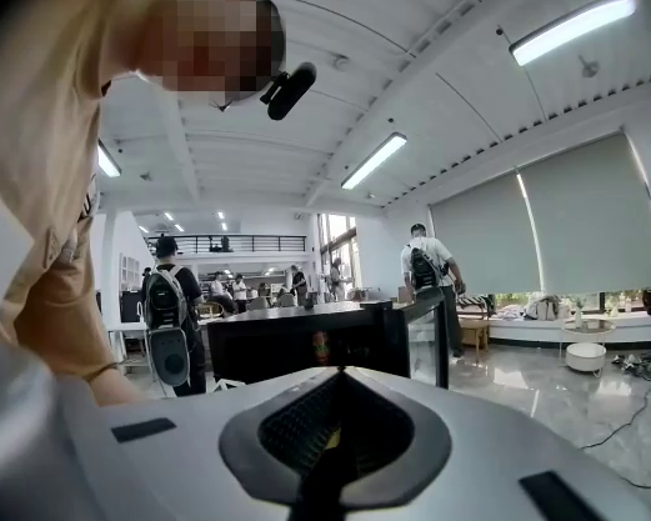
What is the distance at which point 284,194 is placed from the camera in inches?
133.58

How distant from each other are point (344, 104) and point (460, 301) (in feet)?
10.695

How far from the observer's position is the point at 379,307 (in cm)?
37.1

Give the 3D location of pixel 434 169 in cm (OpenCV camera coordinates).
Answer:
(180.9, -158.8, 275.4)

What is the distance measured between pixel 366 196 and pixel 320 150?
1.080 m

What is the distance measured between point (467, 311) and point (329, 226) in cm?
390.5

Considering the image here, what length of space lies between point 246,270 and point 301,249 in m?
1.478

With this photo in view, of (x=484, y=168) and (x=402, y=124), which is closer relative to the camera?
(x=402, y=124)

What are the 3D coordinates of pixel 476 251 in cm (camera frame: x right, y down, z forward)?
(256.1, -18.7, 264.2)

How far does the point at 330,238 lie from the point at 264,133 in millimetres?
3489

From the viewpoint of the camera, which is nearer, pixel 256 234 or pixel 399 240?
pixel 399 240

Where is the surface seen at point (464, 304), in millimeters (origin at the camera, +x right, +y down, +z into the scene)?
(2259, 696, 2558)

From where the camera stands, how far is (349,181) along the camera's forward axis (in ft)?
8.292

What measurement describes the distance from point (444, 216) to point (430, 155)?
128.1 centimetres

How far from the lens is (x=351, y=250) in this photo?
17.246ft

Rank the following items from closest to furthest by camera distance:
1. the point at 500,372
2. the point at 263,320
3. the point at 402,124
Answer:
the point at 263,320
the point at 500,372
the point at 402,124

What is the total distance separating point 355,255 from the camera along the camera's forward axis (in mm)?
5272

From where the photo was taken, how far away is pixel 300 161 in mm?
2569

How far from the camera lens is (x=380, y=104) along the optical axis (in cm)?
153.5

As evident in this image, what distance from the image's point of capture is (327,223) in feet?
17.075

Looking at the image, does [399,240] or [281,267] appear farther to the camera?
[281,267]

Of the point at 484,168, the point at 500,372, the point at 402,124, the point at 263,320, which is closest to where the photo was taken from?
the point at 263,320

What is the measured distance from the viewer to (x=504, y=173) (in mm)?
2054
